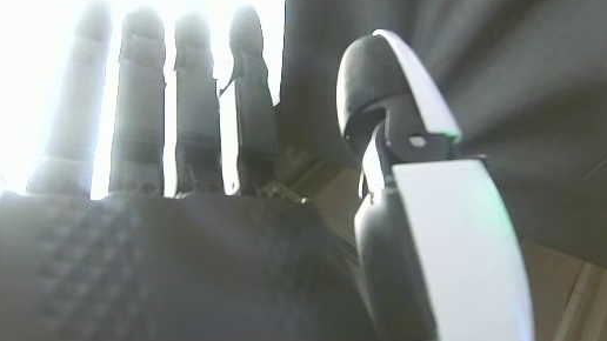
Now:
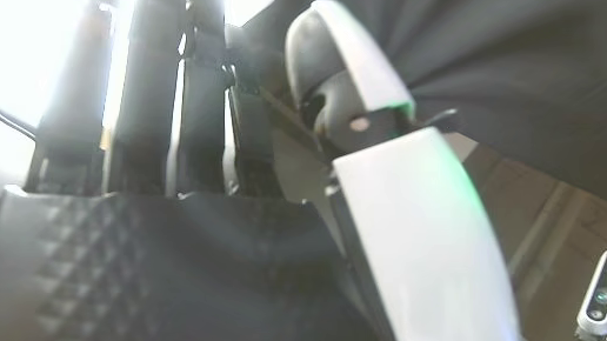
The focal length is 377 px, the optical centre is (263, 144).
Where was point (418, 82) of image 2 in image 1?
hidden
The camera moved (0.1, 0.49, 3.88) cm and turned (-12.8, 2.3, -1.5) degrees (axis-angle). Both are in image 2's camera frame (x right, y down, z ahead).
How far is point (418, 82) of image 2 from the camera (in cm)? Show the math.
Same point in image 1: hidden, so can't triangulate
Depth by eye ≈ 86.1 cm
